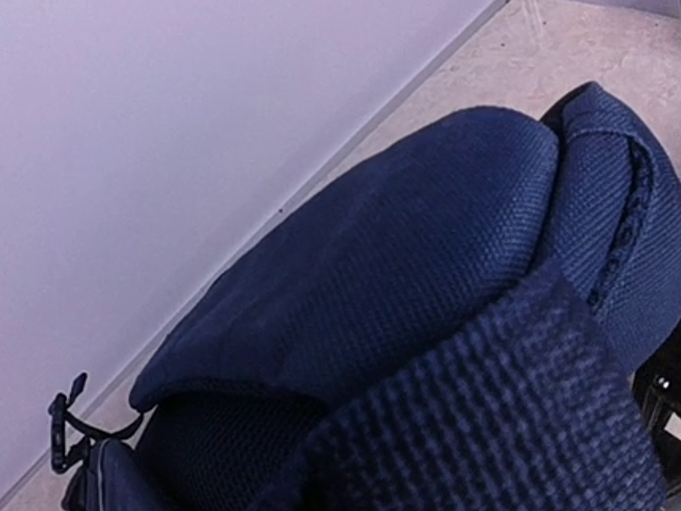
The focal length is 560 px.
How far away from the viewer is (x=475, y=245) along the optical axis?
69mm

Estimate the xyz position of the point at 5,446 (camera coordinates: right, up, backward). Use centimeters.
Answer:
(-39.8, -23.2, -56.2)

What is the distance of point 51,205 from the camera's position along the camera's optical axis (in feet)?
1.656

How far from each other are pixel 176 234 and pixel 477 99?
1.265ft

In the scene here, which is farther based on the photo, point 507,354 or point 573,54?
point 573,54

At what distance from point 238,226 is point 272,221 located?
0.146 ft

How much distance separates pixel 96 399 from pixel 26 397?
86mm

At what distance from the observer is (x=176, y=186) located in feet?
1.931

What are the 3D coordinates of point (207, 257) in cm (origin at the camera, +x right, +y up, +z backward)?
(-15.7, -0.3, -65.0)

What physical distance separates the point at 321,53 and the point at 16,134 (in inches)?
14.03

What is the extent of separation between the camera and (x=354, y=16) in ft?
2.116

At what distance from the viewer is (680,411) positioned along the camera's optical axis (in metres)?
0.198

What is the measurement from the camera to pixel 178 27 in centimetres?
51.5

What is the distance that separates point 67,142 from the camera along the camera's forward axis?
491mm

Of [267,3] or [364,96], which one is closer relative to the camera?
[267,3]

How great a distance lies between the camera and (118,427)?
566 millimetres

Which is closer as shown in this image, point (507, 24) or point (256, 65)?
point (256, 65)
